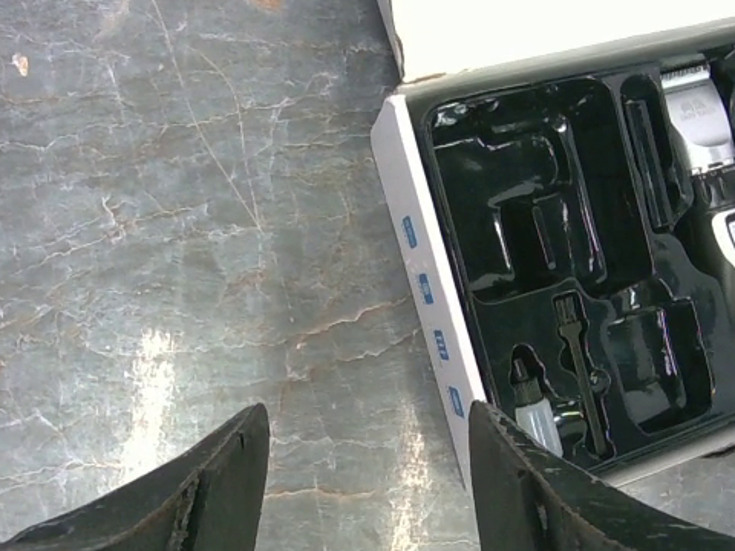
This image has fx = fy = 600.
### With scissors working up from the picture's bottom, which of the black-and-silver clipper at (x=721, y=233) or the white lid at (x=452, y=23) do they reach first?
the black-and-silver clipper

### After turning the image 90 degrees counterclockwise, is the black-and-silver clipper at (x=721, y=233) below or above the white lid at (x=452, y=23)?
above

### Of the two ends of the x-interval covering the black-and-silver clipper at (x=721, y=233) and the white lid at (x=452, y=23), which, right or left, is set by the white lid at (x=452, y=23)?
left

